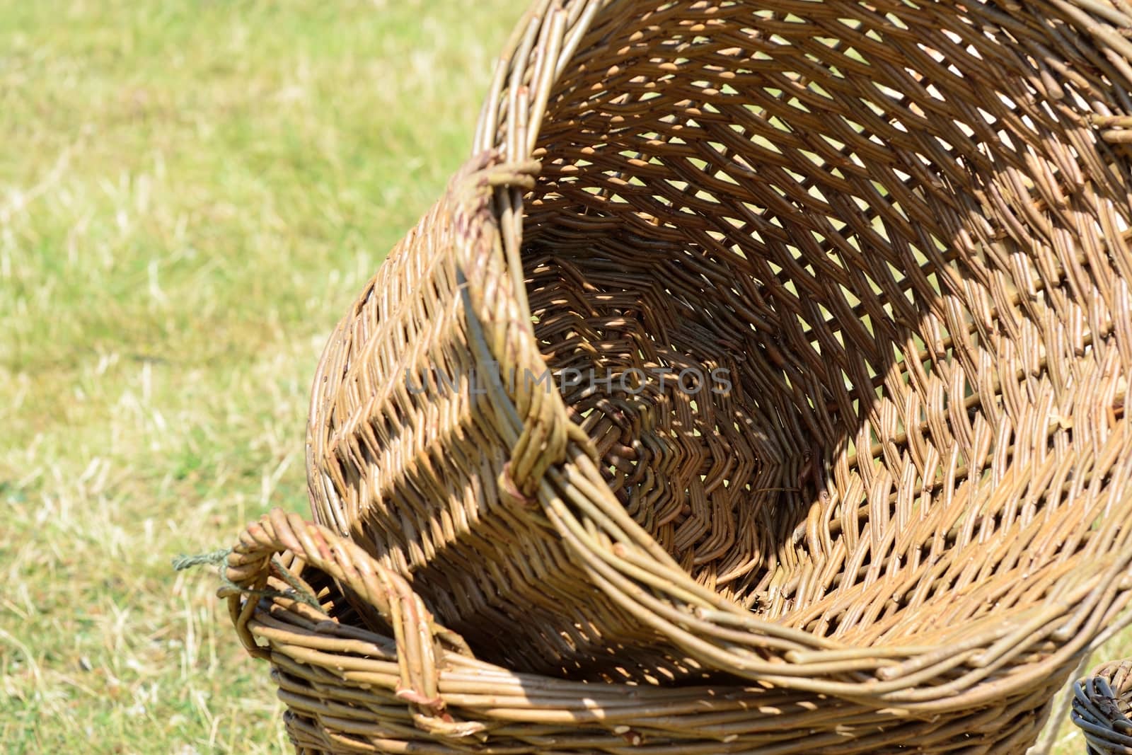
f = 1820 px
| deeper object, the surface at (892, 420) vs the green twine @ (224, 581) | surface at (892, 420) |
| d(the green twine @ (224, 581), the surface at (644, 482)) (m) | 0.42 |
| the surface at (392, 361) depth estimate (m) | 1.08 |
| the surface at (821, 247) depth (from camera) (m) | 1.40 |
